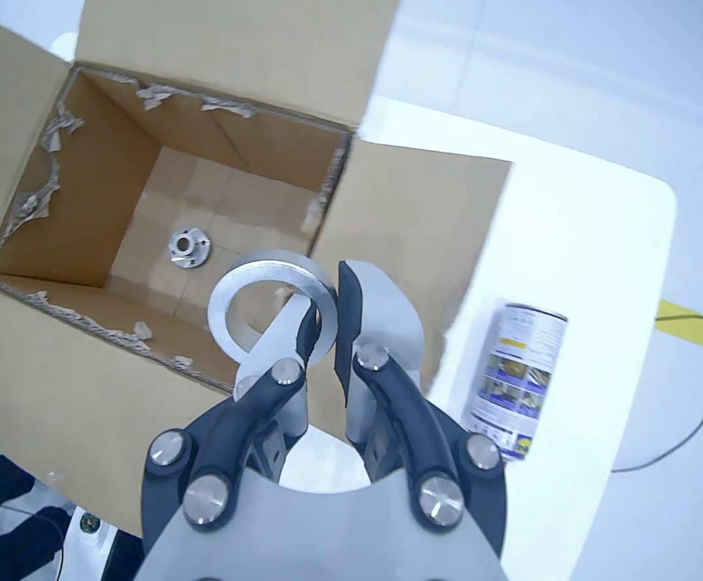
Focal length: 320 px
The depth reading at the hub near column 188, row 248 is 41.0 cm.
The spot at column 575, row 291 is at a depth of 40.2 cm.
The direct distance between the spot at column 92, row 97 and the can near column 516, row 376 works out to 54.4 cm.
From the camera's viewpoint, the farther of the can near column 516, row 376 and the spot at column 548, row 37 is the spot at column 548, row 37.
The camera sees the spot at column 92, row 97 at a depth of 30.9 cm.
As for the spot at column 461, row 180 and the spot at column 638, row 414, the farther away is the spot at column 638, row 414.
